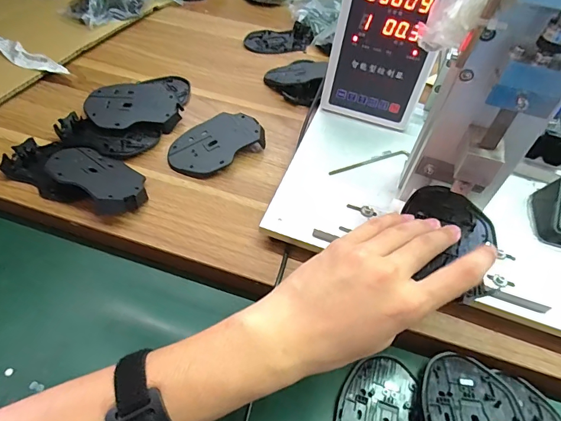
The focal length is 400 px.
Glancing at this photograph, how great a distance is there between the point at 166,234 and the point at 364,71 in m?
0.282

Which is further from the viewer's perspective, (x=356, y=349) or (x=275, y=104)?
(x=275, y=104)

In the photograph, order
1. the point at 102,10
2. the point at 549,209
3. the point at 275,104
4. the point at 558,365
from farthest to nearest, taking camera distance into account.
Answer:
the point at 102,10 → the point at 275,104 → the point at 549,209 → the point at 558,365

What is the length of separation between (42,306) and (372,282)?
0.977ft

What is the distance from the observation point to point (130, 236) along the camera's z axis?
0.383 metres

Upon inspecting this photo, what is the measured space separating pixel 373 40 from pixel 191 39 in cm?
35.0

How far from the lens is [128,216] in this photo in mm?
391

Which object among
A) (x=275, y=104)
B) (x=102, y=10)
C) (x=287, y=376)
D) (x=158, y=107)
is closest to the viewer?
(x=287, y=376)

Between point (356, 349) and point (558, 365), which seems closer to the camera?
point (356, 349)

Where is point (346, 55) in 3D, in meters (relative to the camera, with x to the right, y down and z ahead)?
(0.072, -0.172, 0.449)

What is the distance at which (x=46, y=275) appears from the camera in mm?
373

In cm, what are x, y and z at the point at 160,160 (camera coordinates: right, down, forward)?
(-13.9, -5.8, 45.5)

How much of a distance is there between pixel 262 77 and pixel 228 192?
0.788ft

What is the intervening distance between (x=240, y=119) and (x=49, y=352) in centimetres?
31.4

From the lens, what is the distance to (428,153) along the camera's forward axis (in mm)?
344

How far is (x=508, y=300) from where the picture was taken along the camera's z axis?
347 millimetres

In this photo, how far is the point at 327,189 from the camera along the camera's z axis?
419mm

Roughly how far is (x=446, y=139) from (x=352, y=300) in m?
0.162

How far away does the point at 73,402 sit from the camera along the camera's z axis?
9.71 inches

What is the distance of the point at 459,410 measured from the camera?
317mm

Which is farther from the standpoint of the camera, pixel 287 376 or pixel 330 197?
pixel 330 197

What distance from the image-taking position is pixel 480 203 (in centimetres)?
35.9

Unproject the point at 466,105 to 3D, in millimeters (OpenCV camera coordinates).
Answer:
(139, -79, 309)
